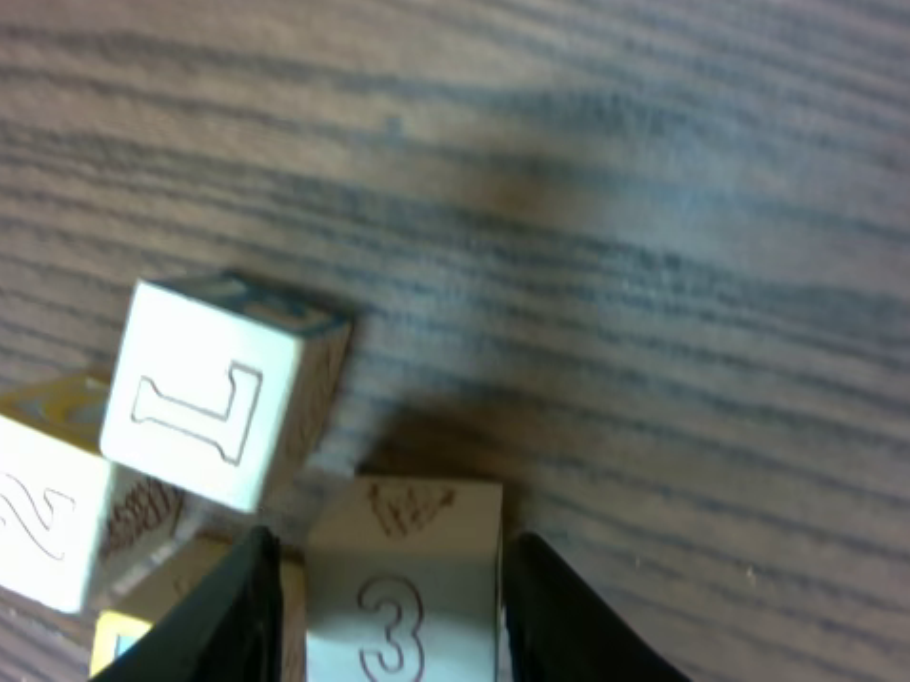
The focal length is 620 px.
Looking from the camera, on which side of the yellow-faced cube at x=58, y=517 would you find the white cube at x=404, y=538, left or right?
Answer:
Right.
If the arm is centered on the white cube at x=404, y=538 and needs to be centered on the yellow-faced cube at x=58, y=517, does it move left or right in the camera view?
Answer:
Left.
